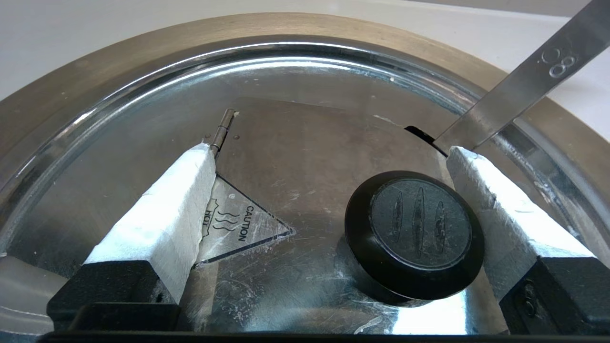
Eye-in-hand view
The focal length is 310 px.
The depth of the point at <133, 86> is 14.5 centimetres.
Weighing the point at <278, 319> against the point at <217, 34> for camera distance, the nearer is the point at <278, 319>.
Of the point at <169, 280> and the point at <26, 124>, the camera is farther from the point at <26, 124>.
